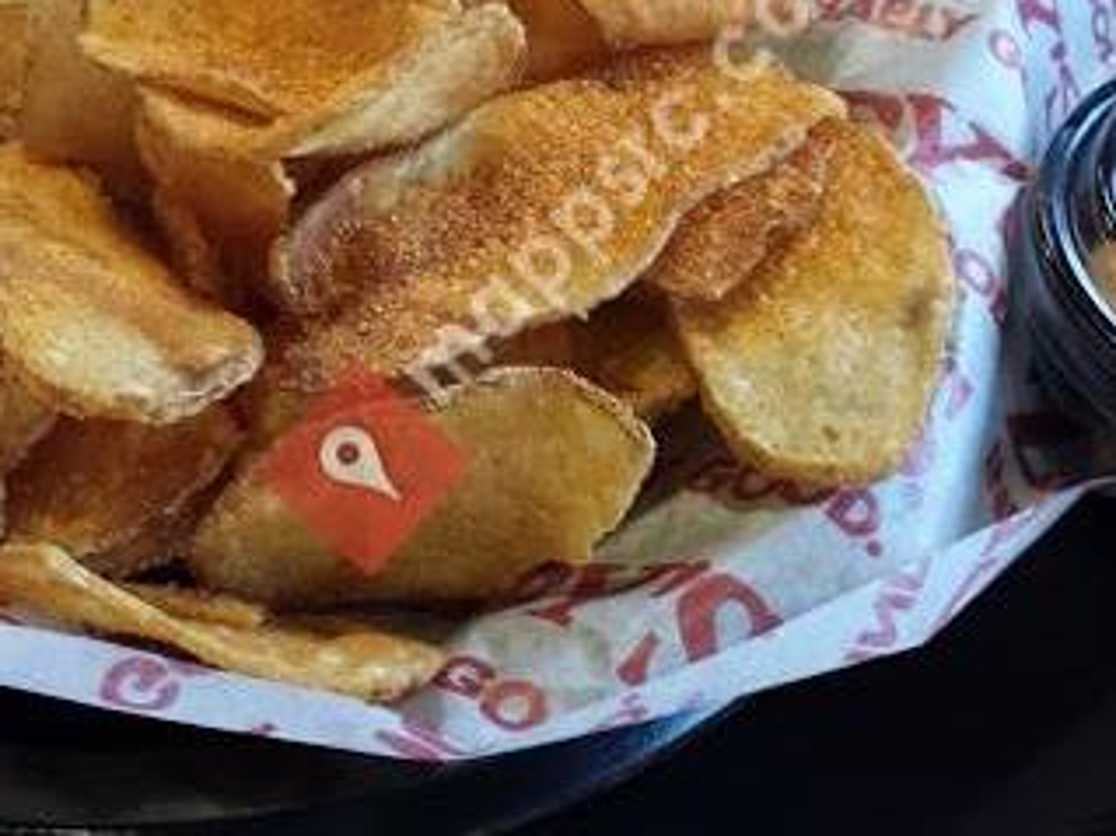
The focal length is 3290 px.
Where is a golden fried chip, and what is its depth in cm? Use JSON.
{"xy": [526, 211], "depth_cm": 44.0}
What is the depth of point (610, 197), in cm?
44.0
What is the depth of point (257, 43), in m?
0.451
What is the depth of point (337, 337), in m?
0.428
